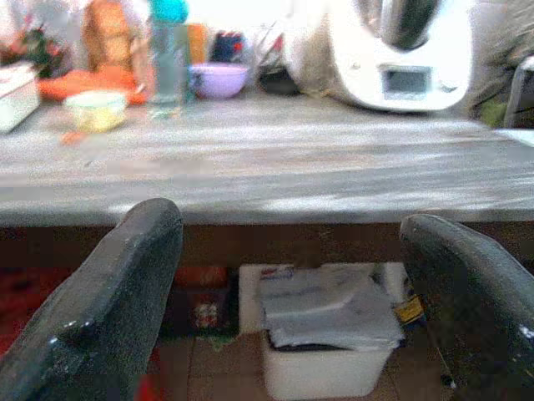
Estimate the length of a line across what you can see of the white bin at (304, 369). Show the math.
Actual size ≈ 28.8 cm
Edge pixels: (264, 364), (377, 379)
Apparent size = √((377 − 264)² + (379 − 364)²) = 114 px
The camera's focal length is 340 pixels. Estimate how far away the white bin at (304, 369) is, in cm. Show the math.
Distance from the camera = focal length × actual size / apparent size = 340 × 28.8 / 114 = 85.9 cm
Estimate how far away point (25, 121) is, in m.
0.523
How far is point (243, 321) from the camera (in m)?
1.008
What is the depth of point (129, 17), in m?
0.783
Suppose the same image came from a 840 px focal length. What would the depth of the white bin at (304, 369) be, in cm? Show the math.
Distance from the camera = focal length × actual size / apparent size = 840 × 28.8 / 114 = 212.2 cm
